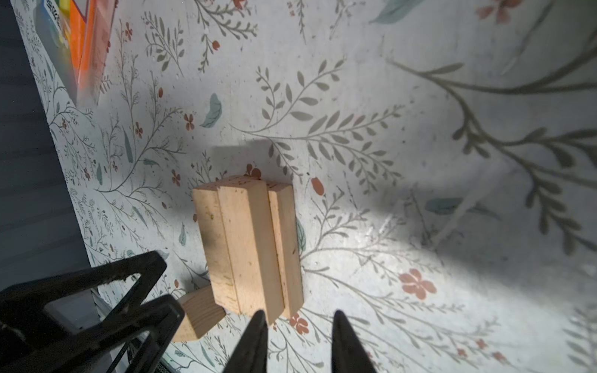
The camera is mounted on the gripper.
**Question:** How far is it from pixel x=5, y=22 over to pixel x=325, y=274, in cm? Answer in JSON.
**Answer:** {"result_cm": 64.3}

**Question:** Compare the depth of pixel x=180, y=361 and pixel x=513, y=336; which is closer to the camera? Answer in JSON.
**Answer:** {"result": "pixel x=513, y=336"}

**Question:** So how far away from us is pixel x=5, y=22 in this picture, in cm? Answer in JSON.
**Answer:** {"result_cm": 41.1}

